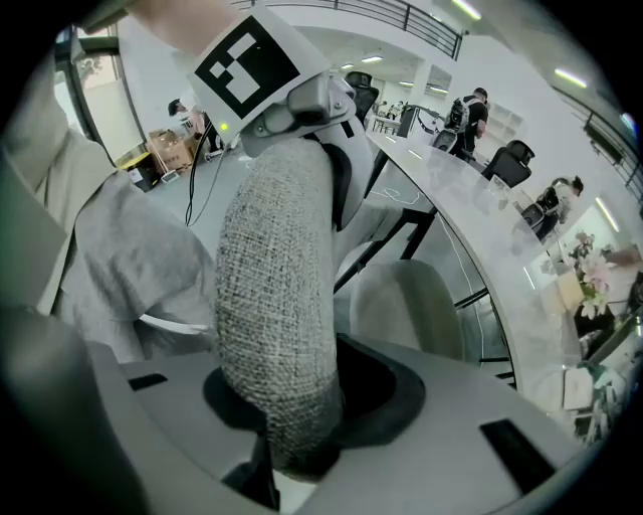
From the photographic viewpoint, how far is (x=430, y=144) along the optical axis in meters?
2.510
